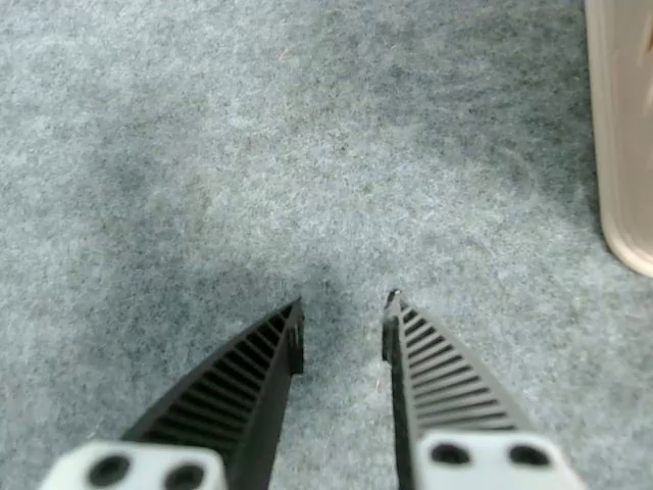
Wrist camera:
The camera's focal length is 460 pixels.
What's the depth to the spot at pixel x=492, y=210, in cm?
approximately 15.2 cm
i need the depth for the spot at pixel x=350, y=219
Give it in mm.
approximately 161 mm
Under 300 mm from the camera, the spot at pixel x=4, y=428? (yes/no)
yes
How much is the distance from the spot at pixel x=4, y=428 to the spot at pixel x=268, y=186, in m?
approximately 0.133 m
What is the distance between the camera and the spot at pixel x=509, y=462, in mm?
approximately 70 mm
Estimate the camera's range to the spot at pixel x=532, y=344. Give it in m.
approximately 0.140 m
